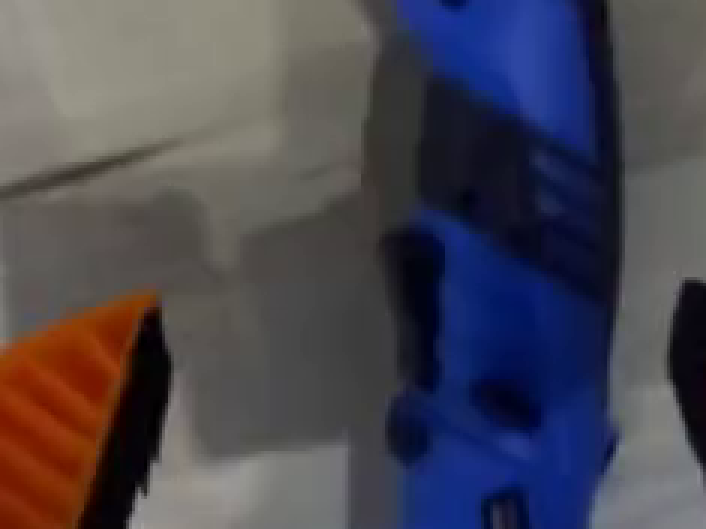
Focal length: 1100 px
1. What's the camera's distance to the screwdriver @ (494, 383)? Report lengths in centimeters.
22.6 centimeters
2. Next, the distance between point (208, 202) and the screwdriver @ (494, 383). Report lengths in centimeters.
7.4 centimeters
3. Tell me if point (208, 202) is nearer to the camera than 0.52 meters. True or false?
True
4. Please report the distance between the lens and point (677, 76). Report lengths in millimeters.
257 millimeters
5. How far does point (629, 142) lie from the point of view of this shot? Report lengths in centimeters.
26.0 centimeters
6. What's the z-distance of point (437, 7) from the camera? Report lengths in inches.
8.2 inches
